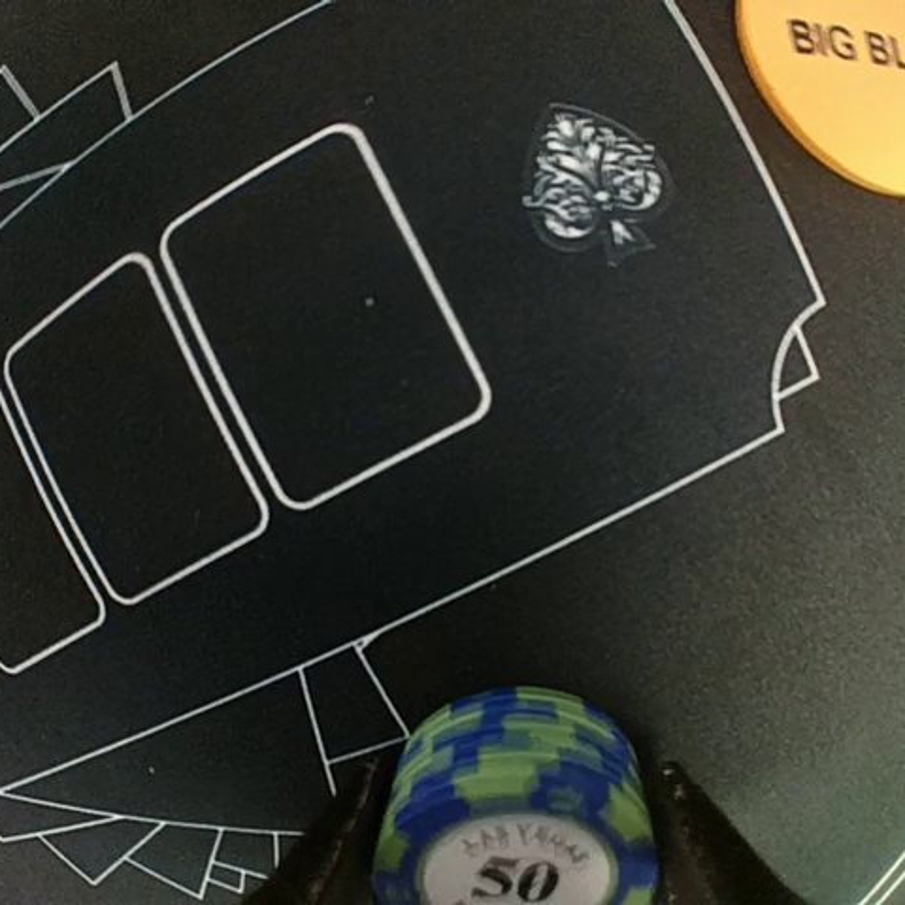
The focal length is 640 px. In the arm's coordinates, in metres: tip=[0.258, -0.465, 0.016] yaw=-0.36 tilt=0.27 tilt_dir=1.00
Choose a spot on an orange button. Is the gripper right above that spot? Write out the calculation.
Orange button: at (881, 83)
Going straight down, the gripper lands at: (519, 796)
Offset right in the image ≈ 0.057 m
Offset up in the image ≈ 0.111 m
Image right, in the arm's axes = (cos(yaw), sin(yaw)) = (cos(-0.36), sin(-0.36)) = (0.936, -0.352)
Image up, in the arm's axes = (-sin(yaw), cos(yaw)) = (0.352, 0.936)
Move = offset right · image right + offset up · image up = 0.057 · (0.936, -0.352) + 0.111 · (0.352, 0.936) = (0.092, 0.084) m
Target = tip + move = (0.258, -0.465) + (0.092, 0.084) = (0.350, -0.381) m
Distance to move = √(0.092² + 0.084²) = 0.125 m
Lined up (within 0.02 m)? 0.125 ≥ 0.02, so no
